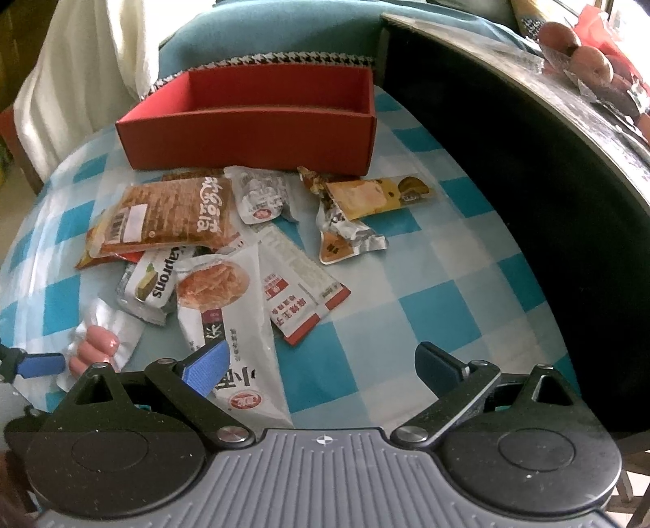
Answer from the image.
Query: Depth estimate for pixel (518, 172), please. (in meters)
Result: 0.237m
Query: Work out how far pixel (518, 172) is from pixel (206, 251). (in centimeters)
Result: 29.4cm
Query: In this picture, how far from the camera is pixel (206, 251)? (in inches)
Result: 9.2in
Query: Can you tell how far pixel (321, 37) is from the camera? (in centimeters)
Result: 37.0cm
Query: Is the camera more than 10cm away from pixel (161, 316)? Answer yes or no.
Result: yes
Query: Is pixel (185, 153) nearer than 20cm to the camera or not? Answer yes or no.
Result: no
